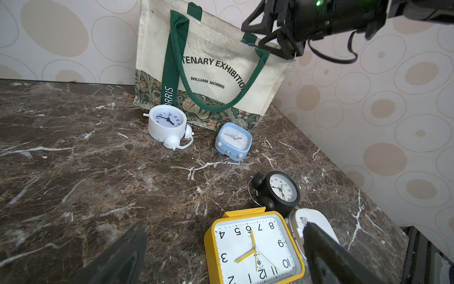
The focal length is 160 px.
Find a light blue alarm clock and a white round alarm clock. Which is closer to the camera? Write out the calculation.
Light blue alarm clock: at (234, 138), depth ≈ 42.6 cm
White round alarm clock: at (169, 127), depth ≈ 35.4 cm
Comparison: 35.4 < 42.6
Closer: white round alarm clock
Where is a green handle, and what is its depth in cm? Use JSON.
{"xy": [178, 21], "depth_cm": 28.7}
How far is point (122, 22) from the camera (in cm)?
40.5
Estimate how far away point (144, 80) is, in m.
0.382
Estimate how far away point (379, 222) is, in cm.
45.1
